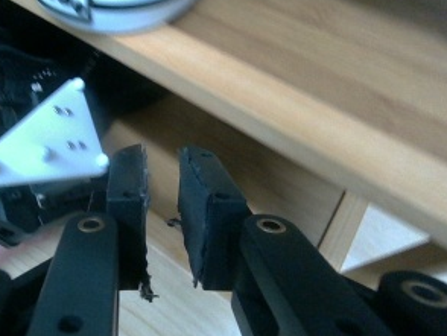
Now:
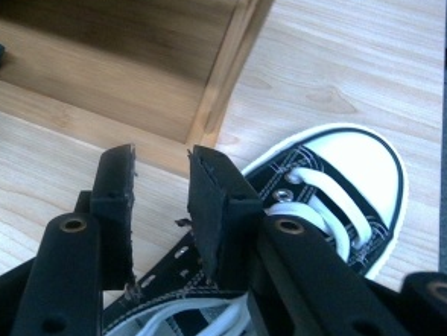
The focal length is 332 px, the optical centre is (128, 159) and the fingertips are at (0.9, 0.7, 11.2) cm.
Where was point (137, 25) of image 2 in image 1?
[258, 168]
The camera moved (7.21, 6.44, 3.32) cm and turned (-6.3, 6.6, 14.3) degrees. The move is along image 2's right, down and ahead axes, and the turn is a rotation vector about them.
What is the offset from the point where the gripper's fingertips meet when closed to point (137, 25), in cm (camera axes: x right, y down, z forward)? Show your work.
Same point in image 1: (258, 168)
Lens distortion: small
With the camera's turn undone = (258, 168) rotated by (6.3, -6.6, -14.3) degrees = (211, 105)
Disparity in y = 105 − 25 = 80 px
Pixels from centre = 105 − 159 = -54 px
Depth = (focal length × move down − pixels from centre × move ahead) ÷ disparity = (332 × 6.44 − (-54) × 3.32) ÷ 80 = (2138.08 − (-179.28)) ÷ 80 = 2317.36 ÷ 80 = 29.0 cm
Right of the camera = (x − centre x) × depth ÷ focal length = (137 − 128) × 29.0 ÷ 332 = 0.8 cm
Down from the camera = (y − centre y) × depth ÷ focal length = (25 − 159) × 29.0 ÷ 332 = -11.7 cm
Offset = (right, down, depth) − fingertips = (0.8, -11.7, 29.0) − (0.9, 0.7, 11.2) = (-0.1, -12.4, 17.8) cm
Between the fingers? no
